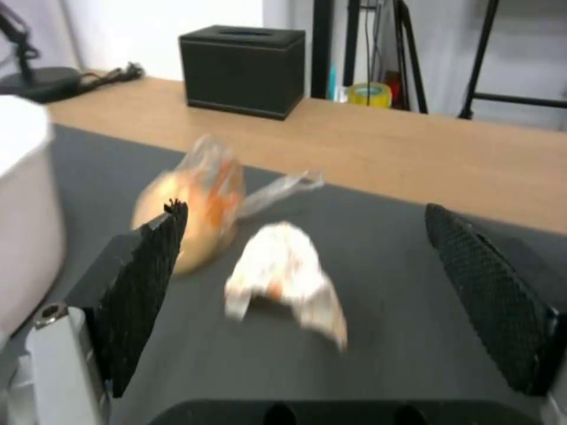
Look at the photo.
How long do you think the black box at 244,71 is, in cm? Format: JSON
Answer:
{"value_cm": 22.1}
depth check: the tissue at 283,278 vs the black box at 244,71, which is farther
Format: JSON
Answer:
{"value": "black box"}
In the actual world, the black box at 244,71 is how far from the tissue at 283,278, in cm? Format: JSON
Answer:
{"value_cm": 35.9}
